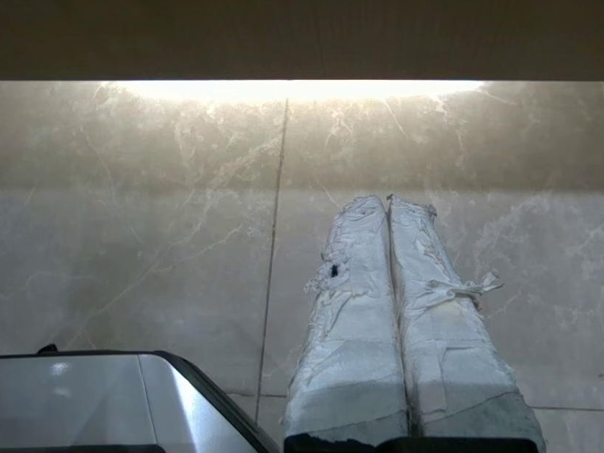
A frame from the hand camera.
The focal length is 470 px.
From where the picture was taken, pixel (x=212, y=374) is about 72.7cm away.
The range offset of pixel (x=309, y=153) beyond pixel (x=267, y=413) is 13.6cm.
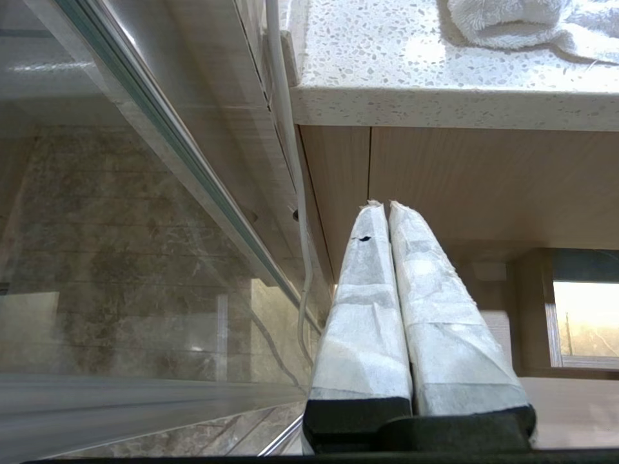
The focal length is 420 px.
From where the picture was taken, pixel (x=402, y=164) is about 36.0cm away.
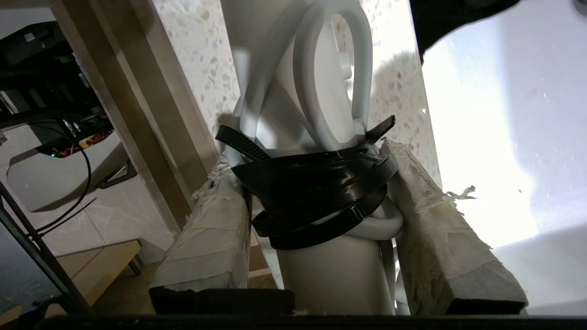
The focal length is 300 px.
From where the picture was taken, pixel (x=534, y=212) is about 33.8cm away.
